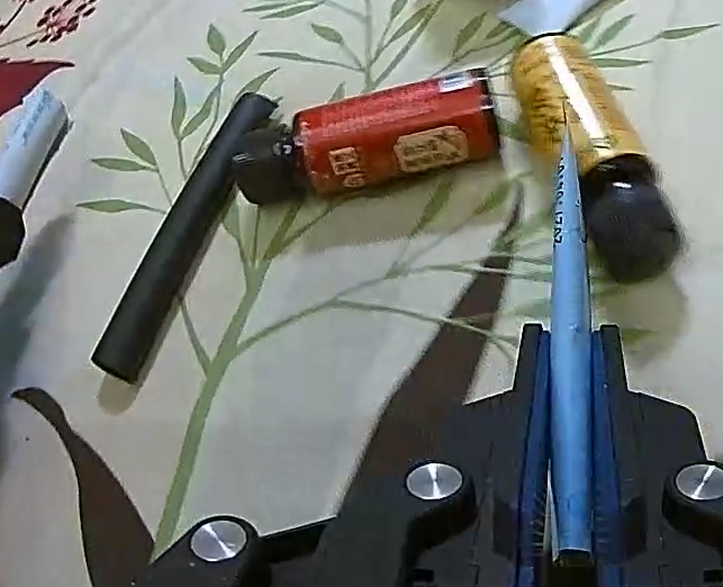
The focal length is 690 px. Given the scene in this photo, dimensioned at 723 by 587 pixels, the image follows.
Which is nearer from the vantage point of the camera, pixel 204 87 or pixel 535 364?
pixel 535 364

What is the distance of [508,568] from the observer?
7.2cm

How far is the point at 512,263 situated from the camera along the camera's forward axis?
0.162 m

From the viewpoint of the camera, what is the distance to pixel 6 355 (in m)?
0.190

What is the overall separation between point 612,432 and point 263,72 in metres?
0.181

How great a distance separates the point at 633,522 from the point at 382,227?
0.117 metres

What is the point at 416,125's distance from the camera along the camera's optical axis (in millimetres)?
169

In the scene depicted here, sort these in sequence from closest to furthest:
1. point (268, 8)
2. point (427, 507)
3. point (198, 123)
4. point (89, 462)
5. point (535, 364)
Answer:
point (427, 507), point (535, 364), point (89, 462), point (198, 123), point (268, 8)

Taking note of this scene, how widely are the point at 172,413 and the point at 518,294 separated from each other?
0.292 ft

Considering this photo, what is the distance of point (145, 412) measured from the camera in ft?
0.550

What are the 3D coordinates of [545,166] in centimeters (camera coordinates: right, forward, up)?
(4.8, 17.5, 3.3)

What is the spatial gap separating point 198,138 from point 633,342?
0.149 metres

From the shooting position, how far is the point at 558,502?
0.093 meters

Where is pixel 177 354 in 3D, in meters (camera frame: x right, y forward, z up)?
(-0.048, 0.175, -0.017)

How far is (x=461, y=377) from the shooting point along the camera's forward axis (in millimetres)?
150

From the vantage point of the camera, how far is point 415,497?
0.261ft

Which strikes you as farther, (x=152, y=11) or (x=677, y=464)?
(x=152, y=11)

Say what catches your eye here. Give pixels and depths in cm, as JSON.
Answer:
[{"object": "flat blue sachet", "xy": [571, 307], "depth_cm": 12.0}]
